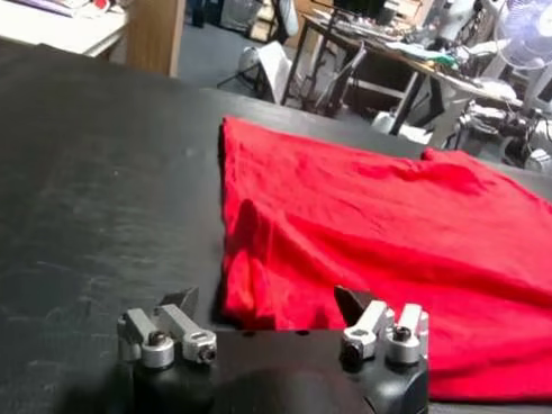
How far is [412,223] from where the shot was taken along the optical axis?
37.5 centimetres

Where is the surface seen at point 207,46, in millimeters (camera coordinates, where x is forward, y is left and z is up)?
(4401, 829, 1925)

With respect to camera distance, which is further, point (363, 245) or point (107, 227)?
point (363, 245)

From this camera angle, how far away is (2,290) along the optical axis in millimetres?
181

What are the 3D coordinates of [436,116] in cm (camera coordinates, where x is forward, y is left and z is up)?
(295.7, -125.1, 70.5)

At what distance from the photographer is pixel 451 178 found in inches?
19.98

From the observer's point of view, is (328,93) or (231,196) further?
(328,93)

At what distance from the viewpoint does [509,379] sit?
9.26 inches

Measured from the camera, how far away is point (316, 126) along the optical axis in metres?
0.556

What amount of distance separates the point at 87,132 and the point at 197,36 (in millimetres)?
4917

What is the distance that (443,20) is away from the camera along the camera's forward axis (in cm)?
267.8

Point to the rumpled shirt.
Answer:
[399, 237]

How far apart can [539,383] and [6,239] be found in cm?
34.1

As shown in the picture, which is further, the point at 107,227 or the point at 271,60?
the point at 271,60

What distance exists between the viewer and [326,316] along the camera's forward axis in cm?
25.1

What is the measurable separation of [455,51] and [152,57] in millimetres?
2239

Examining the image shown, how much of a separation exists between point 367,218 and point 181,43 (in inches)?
172.27

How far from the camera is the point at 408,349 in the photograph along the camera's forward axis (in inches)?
6.17
